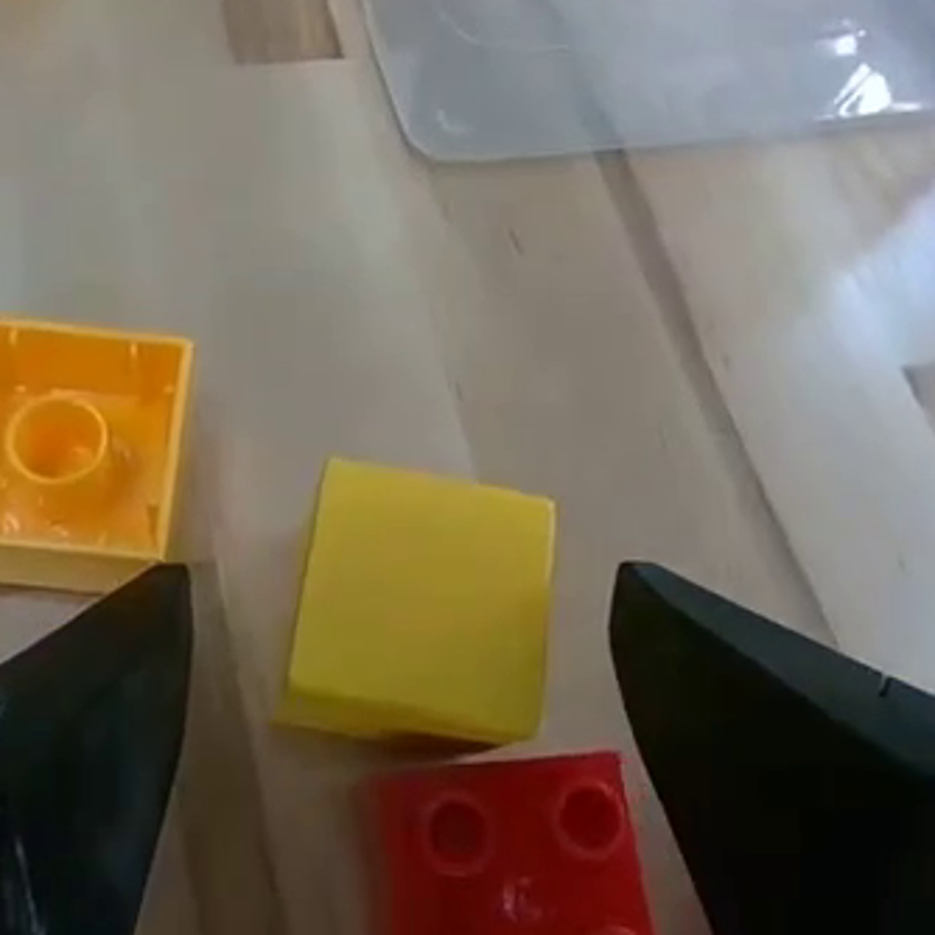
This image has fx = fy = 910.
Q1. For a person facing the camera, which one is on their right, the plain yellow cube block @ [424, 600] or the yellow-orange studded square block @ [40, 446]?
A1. the yellow-orange studded square block

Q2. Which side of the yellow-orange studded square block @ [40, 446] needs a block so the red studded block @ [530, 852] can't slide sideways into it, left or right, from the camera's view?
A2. right

